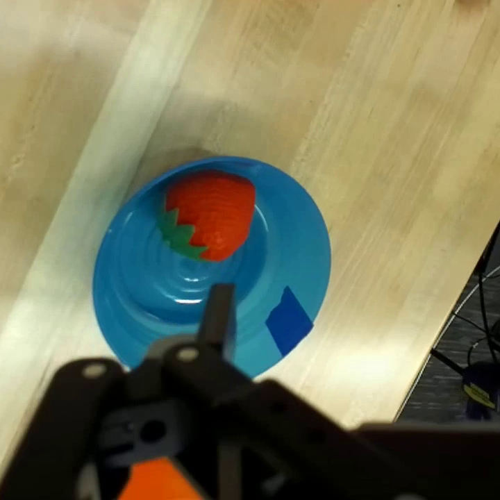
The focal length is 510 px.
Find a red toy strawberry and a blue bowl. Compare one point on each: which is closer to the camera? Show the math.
Red toy strawberry: pixel (221, 209), depth: about 24.3 cm
Blue bowl: pixel (290, 229), depth: about 28.7 cm
Comparison: 24.3 < 28.7
Answer: red toy strawberry
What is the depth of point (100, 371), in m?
0.104
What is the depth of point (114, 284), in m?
0.268
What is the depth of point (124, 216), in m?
0.246
